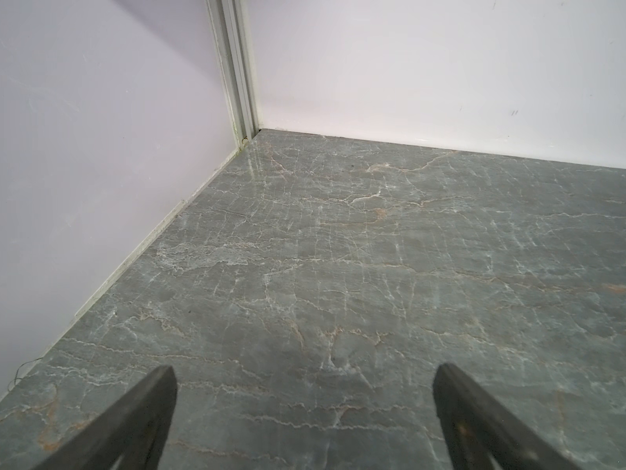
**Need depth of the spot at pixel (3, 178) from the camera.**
19.0 cm.

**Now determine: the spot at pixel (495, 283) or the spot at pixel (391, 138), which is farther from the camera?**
The spot at pixel (391, 138).

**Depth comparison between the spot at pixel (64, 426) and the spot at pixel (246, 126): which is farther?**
The spot at pixel (246, 126).

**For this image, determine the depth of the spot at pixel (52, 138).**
21.5 cm.

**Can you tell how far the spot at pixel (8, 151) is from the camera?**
19.1 cm.

